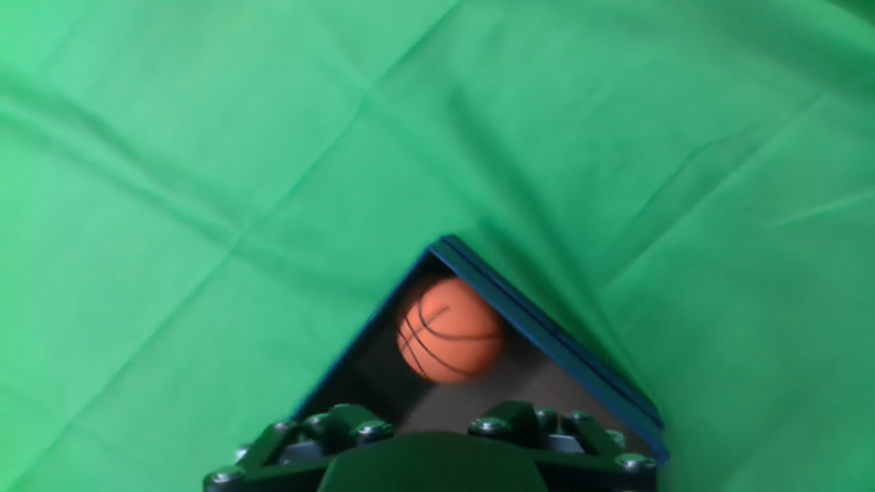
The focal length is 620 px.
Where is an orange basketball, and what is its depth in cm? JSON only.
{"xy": [451, 339], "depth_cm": 31.3}
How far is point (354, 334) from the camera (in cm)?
38.6
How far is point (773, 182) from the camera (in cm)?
34.1
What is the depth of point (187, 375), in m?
0.41
